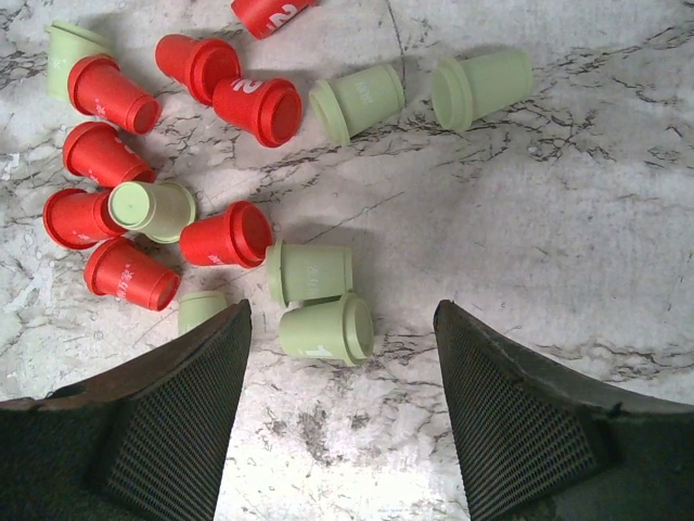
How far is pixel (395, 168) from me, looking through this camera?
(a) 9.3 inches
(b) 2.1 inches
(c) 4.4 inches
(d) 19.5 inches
a
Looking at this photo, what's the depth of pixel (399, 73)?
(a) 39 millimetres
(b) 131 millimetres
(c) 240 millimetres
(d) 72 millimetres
c
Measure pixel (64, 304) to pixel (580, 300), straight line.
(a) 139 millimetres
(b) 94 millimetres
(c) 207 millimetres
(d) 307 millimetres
d
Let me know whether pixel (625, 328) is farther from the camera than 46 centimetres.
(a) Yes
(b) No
b
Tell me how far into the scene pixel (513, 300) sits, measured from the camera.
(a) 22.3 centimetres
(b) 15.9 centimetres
a
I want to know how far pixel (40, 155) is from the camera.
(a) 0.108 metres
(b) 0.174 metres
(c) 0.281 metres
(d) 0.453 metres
c
